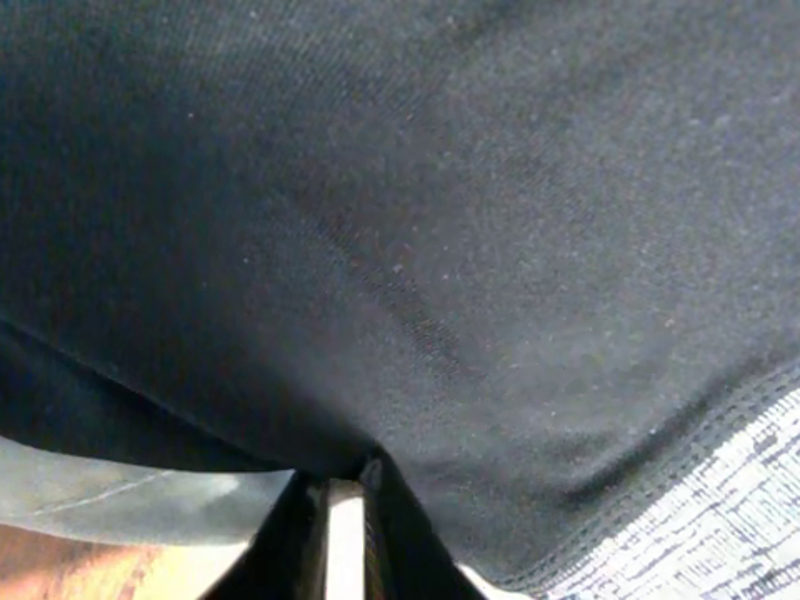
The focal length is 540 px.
Question: Given the wrist camera frame, should the end effector be moved up or down to point directly at the black pants @ x=369, y=217? Answer in JSON.
Answer: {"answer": "up"}

Question: Is the grey patterned waistband @ x=795, y=484 on the gripper's right or left side? Answer in JSON.
Answer: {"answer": "right"}

Question: how far up or down should you move the gripper, in its own frame, to line up on the grey patterned waistband @ x=795, y=484? Report lengths in inches. Answer in JSON. Use signs: + is down.
Answer: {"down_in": -0.3}

